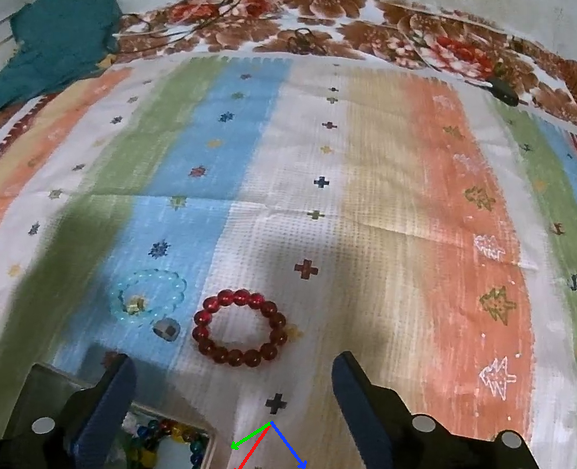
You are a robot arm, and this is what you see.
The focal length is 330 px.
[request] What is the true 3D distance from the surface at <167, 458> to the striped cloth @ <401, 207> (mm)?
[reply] 309 millimetres
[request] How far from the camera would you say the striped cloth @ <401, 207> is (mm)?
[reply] 327 millimetres
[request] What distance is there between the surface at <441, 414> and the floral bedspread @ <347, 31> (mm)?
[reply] 724 millimetres
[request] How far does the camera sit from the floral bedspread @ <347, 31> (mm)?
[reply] 629 millimetres
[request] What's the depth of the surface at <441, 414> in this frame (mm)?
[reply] 206 millimetres
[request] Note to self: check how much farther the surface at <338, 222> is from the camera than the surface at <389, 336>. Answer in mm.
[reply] 68 millimetres
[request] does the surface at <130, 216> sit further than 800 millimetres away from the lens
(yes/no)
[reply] no
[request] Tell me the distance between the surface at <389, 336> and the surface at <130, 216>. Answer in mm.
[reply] 285 millimetres
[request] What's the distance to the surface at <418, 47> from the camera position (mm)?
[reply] 597 millimetres
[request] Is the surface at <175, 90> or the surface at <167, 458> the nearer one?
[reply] the surface at <167, 458>
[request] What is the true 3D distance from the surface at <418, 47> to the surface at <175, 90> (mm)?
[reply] 512 millimetres
